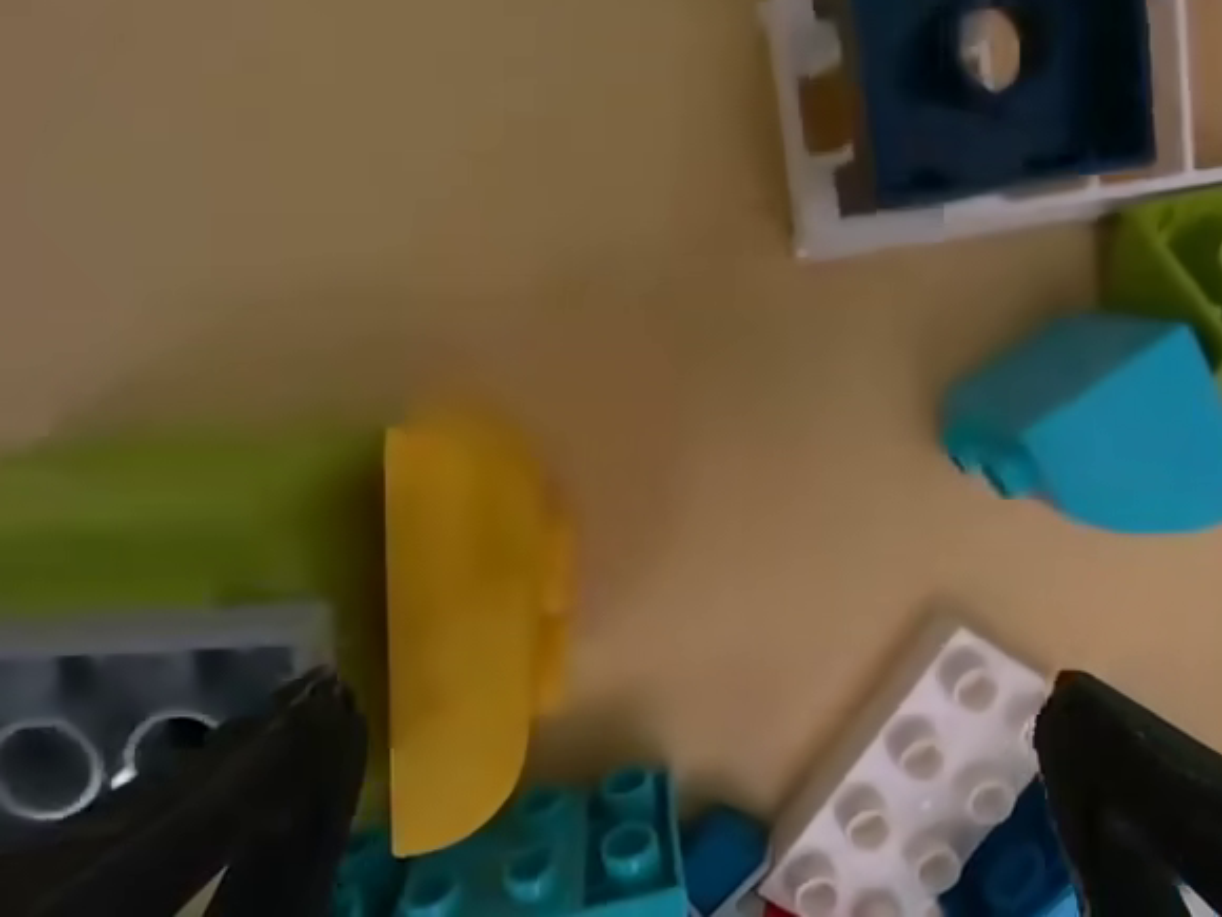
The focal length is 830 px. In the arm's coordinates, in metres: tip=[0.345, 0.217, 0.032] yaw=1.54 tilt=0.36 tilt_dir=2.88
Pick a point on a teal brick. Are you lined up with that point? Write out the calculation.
Teal brick: at (529, 856)
Spot straight below the gripper: (668, 573)
Error right in the image ≈ -0.024 m
Error up in the image ≈ -0.041 m
Image right, in the arm's axes = (cos(yaw), sin(yaw)) = (cos(1.54), sin(1.54)) = (0.031, 1.000)
Image up, in the arm's axes = (-sin(yaw), cos(yaw)) = (-1.000, 0.031)
Move = error right × image right + error up × image up = -0.024 × (0.031, 1.000) + (-0.041) × (-1.000, 0.031) = (0.040, -0.025) m
New position = tip + move = (0.345, 0.217) + (0.040, -0.025) = (0.385, 0.192) m
Distance to move = √(0.040² + (-0.025)²) = 0.047 m
Lined up (within 0.02 m)? 0.047 ≥ 0.02, so no
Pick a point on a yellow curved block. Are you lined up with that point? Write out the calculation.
Yellow curved block: at (460, 625)
Spot straight below the gripper: (668, 573)
Error right in the image ≈ -0.031 m
Error up in the image ≈ 0.003 m
Image right, in the arm's axes = (cos(yaw), sin(yaw)) = (cos(1.54), sin(1.54)) = (0.031, 1.000)
Image up, in the arm's axes = (-sin(yaw), cos(yaw)) = (-1.000, 0.031)
Move = error right × image right + error up × image up = -0.031 × (0.031, 1.000) + 0.003 × (-1.000, 0.031) = (-0.004, -0.031) m
New position = tip + move = (0.345, 0.217) + (-0.004, -0.031) = (0.341, 0.186) m
Distance to move = √((-0.004)² + (-0.031)²) = 0.031 m
Lined up (within 0.02 m)? 0.031 ≥ 0.02, so no
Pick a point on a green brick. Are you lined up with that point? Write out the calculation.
Green brick: at (192, 517)
Spot straight below the gripper: (668, 573)
Error right in the image ≈ -0.071 m
Error up in the image ≈ 0.018 m
Image right, in the arm's axes = (cos(yaw), sin(yaw)) = (cos(1.54), sin(1.54)) = (0.031, 1.000)
Image up, in the arm's axes = (-sin(yaw), cos(yaw)) = (-1.000, 0.031)
Move = error right × image right + error up × image up = -0.071 × (0.031, 1.000) + 0.018 × (-1.000, 0.031) = (-0.020, -0.070) m
New position = tip + move = (0.345, 0.217) + (-0.020, -0.070) = (0.325, 0.147) m
Distance to move = √((-0.020)² + (-0.070)²) = 0.073 m
Lined up (within 0.02 m)? 0.073 ≥ 0.02, so no
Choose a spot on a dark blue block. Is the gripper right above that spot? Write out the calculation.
Dark blue block: at (907, 116)
Spot straight below the gripper: (668, 573)
Error right in the image ≈ 0.026 m
Error up in the image ≈ 0.070 m
Image right, in the arm's axes = (cos(yaw), sin(yaw)) = (cos(1.54), sin(1.54)) = (0.031, 1.000)
Image up, in the arm's axes = (-sin(yaw), cos(yaw)) = (-1.000, 0.031)
Move = error right × image right + error up × image up = 0.026 × (0.031, 1.000) + 0.070 × (-1.000, 0.031) = (-0.069, 0.028) m
New position = tip + move = (0.345, 0.217) + (-0.069, 0.028) = (0.276, 0.245) m
Distance to move = √((-0.069)² + 0.028²) = 0.074 m
Lined up (within 0.02 m)? 0.074 ≥ 0.02, so no
